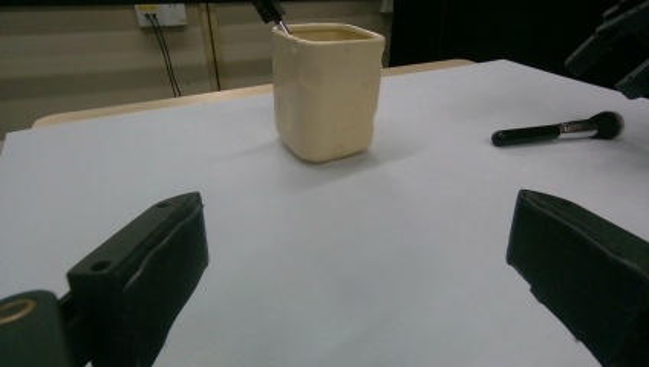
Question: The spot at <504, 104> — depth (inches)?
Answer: 18.3

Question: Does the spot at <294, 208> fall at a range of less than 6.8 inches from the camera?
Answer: No

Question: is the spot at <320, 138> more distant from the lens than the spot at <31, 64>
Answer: No

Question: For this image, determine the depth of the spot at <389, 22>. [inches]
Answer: 70.6

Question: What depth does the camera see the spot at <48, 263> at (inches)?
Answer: 8.1

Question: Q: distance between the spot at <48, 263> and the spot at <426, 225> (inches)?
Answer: 9.9

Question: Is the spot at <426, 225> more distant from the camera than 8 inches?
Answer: Yes

